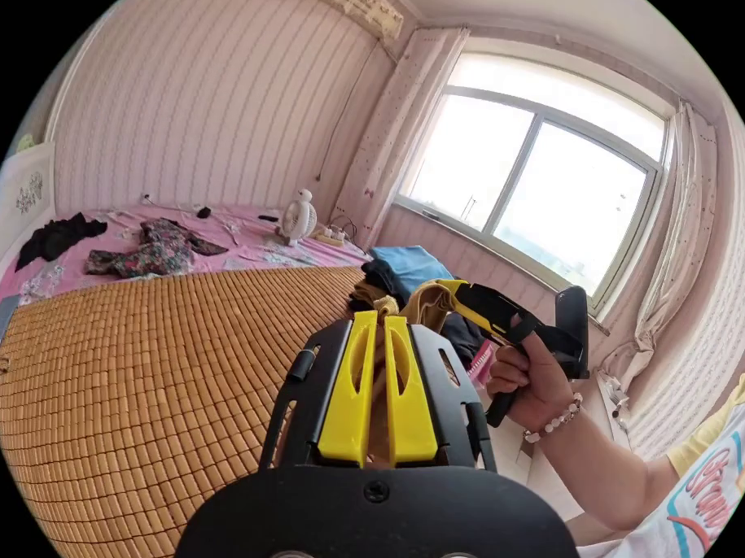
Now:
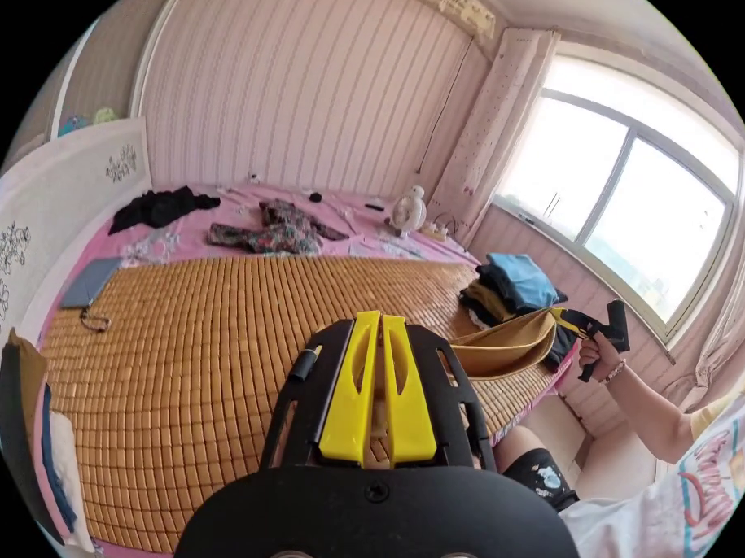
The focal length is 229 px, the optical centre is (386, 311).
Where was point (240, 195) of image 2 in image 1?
[128, 218]
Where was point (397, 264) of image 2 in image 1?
[277, 274]
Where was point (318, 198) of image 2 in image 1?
[207, 214]
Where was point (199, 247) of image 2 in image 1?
[78, 278]
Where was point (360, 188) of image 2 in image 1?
[257, 200]
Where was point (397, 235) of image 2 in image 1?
[286, 244]
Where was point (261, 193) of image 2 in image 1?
[149, 213]
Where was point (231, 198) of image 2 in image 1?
[118, 222]
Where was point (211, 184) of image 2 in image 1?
[105, 208]
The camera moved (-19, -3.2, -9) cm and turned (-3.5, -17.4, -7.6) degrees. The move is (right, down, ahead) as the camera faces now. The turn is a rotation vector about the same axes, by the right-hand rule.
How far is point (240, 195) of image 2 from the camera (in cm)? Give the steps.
Match in image 1: (128, 218)
Lens distortion: too large to triangulate
Depth: about 113.6 cm
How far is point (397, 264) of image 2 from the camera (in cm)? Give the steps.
Match in image 1: (277, 274)
Lens distortion: too large to triangulate
Depth: about 103.3 cm
